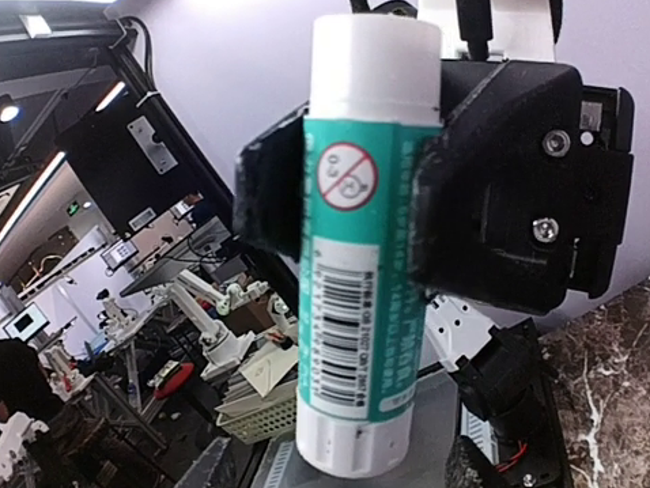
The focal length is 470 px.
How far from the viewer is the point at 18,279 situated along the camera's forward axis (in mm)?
3725

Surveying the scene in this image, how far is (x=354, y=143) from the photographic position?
0.07m

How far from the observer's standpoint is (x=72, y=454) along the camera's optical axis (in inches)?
84.98

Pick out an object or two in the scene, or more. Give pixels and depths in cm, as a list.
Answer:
- glue stick (367, 277): 7.0 cm

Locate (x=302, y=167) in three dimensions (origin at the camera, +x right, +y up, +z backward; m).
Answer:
(-0.004, 0.013, -0.079)

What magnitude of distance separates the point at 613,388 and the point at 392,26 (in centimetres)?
54.6

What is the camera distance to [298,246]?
81 millimetres

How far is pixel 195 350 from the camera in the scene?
3153 mm

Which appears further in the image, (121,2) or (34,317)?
(34,317)

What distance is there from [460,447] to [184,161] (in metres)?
0.65

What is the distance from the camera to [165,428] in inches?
135.63

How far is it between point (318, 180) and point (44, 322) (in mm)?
3634

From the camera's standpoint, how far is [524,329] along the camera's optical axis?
662mm

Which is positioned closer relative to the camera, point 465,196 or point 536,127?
point 465,196

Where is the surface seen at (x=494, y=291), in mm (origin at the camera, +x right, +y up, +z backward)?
(34, -10, -89)

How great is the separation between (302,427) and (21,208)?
5.21 metres

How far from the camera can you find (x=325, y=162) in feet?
0.22

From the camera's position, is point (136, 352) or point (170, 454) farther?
point (136, 352)
